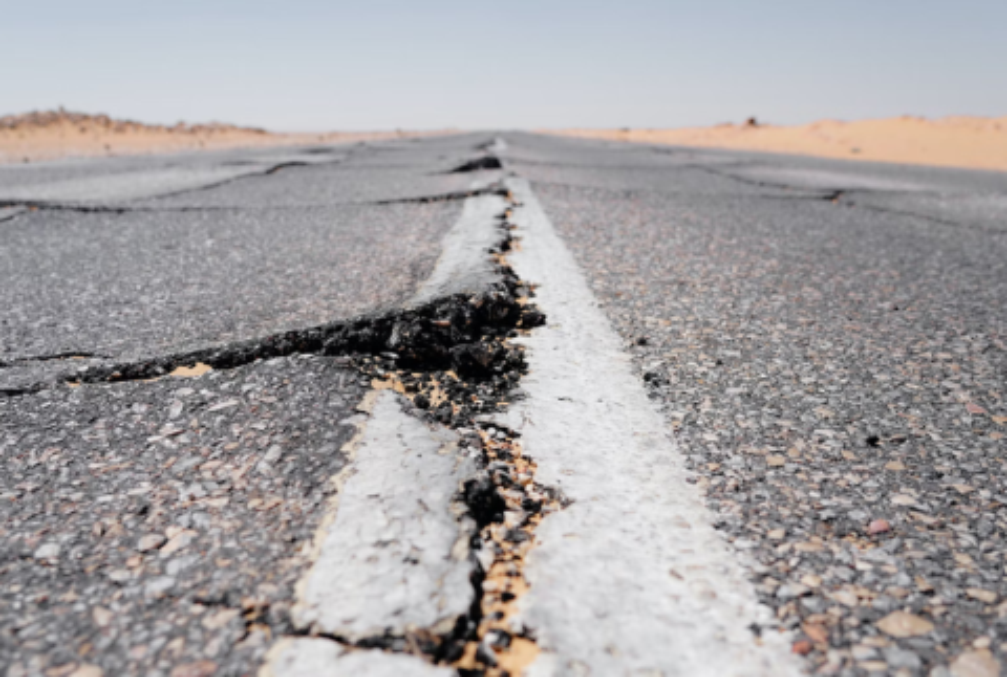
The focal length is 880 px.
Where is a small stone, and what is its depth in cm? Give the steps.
Pixel: (905, 625)
Edge pixels: (877, 623), (932, 627)
Apparent size = √((932 − 877)² + (627 − 623)²) = 55 px
True size ≈ 1.9 cm
Distance = focal length × true size ÷ apparent size = 880 × 1.9 ÷ 55 = 30.4 cm
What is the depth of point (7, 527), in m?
0.354
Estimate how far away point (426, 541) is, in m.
0.337
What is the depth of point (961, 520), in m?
0.361
